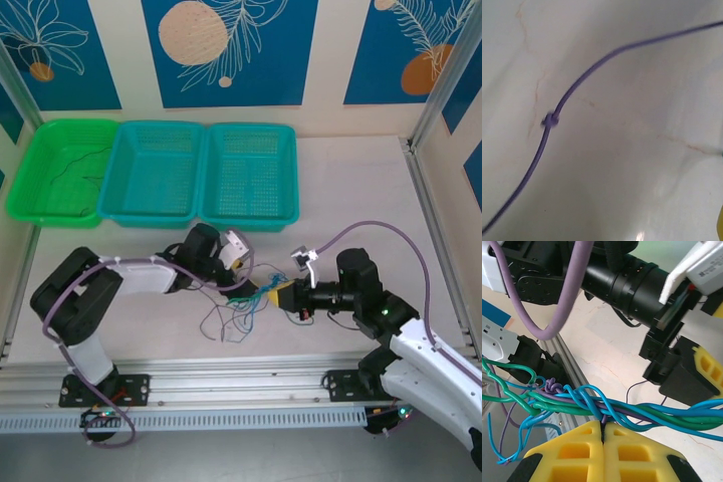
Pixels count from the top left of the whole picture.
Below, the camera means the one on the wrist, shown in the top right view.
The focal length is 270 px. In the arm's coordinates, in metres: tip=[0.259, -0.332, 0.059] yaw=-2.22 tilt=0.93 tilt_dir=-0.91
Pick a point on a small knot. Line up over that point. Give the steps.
Small knot: pixel (550, 120)
Going straight down, the gripper lands at: (558, 223)
Error right in the image ≈ -0.006 m
Error up in the image ≈ 0.054 m
Image right, in the arm's axes = (cos(yaw), sin(yaw)) = (cos(-2.22), sin(-2.22)) = (-0.605, -0.797)
Image up, in the arm's axes = (-sin(yaw), cos(yaw)) = (0.797, -0.605)
Move = error right × image right + error up × image up = -0.006 × (-0.605, -0.797) + 0.054 × (0.797, -0.605) = (0.047, -0.028) m
Goal = tip + move = (0.259, -0.332) + (0.047, -0.028) = (0.306, -0.360) m
Length of the move = √(0.047² + (-0.028)²) = 0.055 m
Lined up before moving (within 0.02 m)? 0.055 ≥ 0.02, so no
